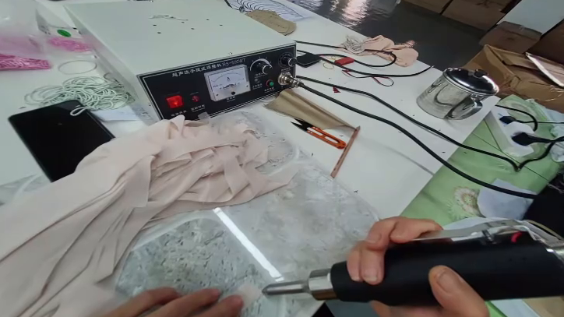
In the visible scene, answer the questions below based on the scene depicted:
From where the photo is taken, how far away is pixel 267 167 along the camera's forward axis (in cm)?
34.7

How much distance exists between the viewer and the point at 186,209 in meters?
0.298

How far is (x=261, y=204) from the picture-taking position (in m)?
0.316

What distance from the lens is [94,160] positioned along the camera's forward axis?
28.2cm

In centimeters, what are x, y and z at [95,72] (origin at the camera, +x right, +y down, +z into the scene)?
(-33.1, -20.1, 41.2)

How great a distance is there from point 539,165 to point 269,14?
914 millimetres

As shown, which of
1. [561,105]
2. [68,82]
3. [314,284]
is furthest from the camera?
[561,105]

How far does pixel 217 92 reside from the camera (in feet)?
1.095

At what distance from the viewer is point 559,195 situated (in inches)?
20.22

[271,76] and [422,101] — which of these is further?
[422,101]

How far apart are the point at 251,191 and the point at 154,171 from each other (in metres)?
0.110

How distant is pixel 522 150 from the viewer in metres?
0.572

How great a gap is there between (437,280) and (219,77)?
33.8 centimetres

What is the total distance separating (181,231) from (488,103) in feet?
2.587

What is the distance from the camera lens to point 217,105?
0.363m

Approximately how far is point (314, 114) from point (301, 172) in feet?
0.485

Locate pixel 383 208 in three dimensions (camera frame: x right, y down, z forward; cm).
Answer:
(13.4, 8.5, 34.6)

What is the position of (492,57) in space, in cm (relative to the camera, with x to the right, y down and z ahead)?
(90.5, -56.1, 91.1)

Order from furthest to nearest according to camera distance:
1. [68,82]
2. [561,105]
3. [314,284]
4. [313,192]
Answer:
1. [561,105]
2. [68,82]
3. [313,192]
4. [314,284]

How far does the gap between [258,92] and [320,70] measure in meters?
0.222

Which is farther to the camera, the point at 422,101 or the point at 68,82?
the point at 422,101

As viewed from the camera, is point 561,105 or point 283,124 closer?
point 283,124

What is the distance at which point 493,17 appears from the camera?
3.969m
